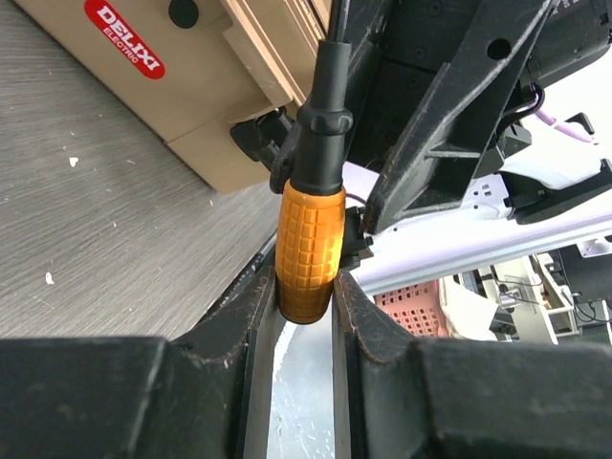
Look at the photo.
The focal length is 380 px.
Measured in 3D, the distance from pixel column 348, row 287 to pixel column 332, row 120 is 50 mm.
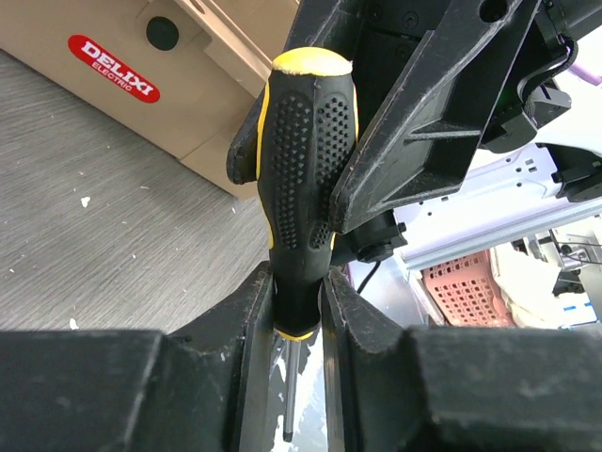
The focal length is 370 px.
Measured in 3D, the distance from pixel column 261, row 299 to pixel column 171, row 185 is 336 mm.
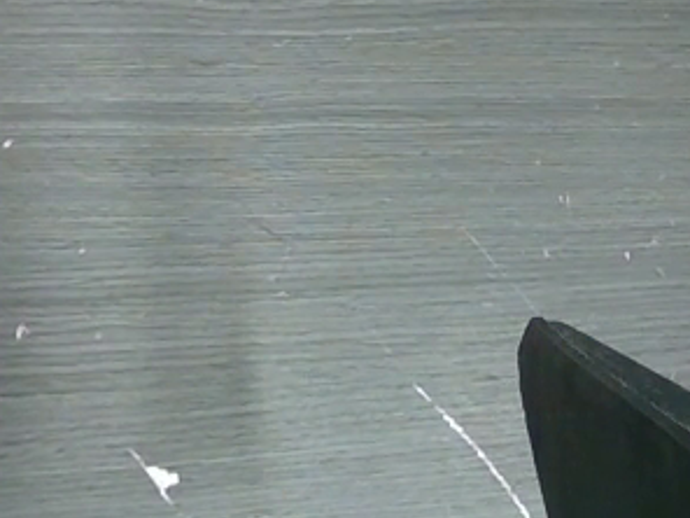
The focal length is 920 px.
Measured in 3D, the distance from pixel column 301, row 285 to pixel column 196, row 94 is 79 mm.
